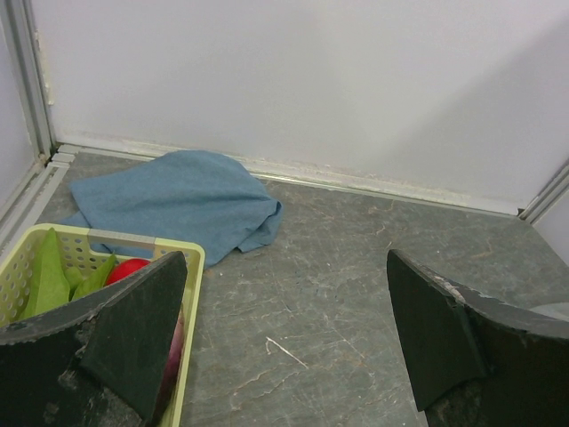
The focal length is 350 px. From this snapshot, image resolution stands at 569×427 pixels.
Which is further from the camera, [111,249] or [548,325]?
[111,249]

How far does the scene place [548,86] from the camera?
72.4cm

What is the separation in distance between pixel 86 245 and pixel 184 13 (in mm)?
404

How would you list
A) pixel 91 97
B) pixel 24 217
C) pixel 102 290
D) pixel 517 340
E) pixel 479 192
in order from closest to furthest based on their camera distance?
pixel 517 340
pixel 102 290
pixel 24 217
pixel 91 97
pixel 479 192

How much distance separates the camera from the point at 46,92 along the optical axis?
627 mm

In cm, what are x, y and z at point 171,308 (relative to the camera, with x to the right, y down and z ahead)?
(-4.4, 3.6, 12.9)

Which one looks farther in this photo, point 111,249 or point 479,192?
point 479,192

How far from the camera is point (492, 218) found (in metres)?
0.893

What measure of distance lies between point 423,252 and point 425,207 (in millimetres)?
170

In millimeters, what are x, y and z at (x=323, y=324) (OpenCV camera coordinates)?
(50, 166, 517)

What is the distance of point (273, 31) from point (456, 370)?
63.0 centimetres

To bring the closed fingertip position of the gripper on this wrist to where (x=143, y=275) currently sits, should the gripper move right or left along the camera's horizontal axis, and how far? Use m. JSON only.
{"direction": "left", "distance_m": 0.045}

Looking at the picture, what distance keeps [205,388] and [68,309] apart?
1.219 feet

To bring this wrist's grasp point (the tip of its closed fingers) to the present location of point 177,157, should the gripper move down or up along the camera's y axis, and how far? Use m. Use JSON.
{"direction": "up", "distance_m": 0.122}

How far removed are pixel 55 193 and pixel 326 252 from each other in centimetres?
47.6

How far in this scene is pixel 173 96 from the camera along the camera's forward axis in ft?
2.174

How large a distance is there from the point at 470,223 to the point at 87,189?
32.54 inches

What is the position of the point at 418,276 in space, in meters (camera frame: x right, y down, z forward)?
(0.041, 0.020, 0.112)

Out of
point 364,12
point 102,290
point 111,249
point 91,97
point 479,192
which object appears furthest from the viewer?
point 479,192

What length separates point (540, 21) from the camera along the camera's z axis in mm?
634

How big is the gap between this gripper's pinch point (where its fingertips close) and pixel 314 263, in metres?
0.463

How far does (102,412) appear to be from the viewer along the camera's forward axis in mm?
82

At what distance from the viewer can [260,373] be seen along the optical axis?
1.440 ft

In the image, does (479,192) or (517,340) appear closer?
(517,340)

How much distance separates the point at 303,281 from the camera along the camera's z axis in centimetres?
56.9

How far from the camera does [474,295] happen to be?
9.4cm

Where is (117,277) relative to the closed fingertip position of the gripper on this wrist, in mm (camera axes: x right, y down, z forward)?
(-199, 57, 255)
